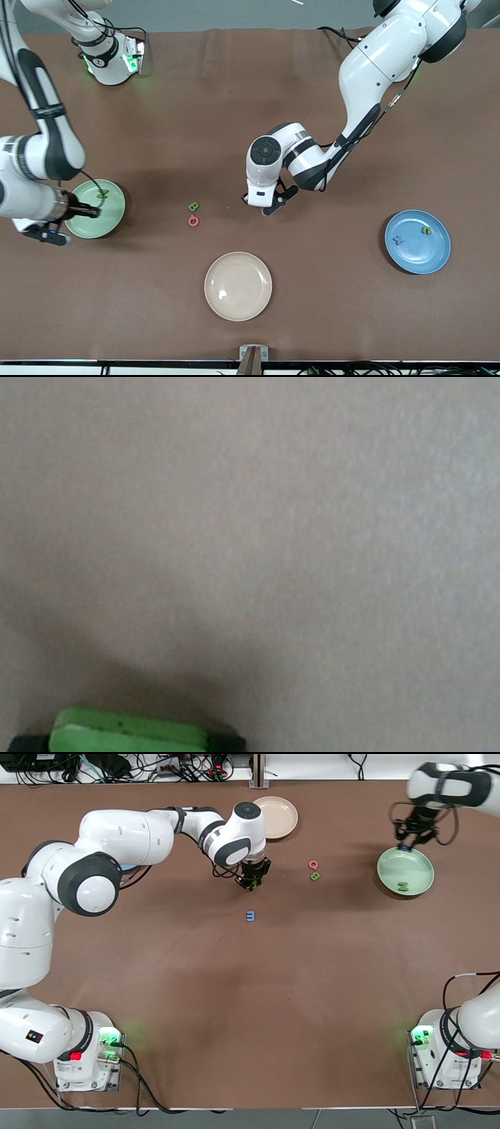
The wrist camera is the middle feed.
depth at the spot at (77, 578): 142 mm
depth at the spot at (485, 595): 150 mm
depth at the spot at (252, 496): 141 mm
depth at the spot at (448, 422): 141 mm
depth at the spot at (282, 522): 143 mm
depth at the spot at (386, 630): 150 mm
